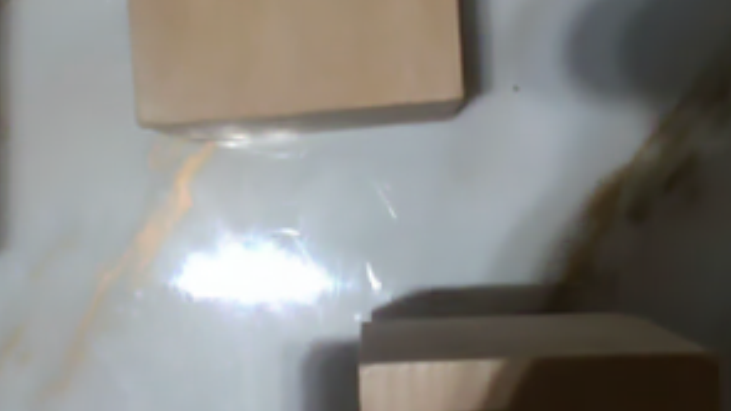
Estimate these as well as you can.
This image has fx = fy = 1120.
The distance between the camera and pixel (286, 399) comes out to 0.25m.
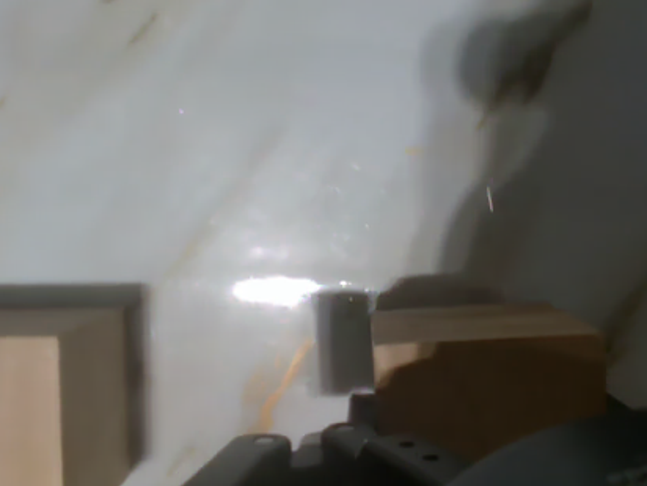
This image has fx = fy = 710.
The distance between the camera and pixel (633, 296) comes out to 0.24m.
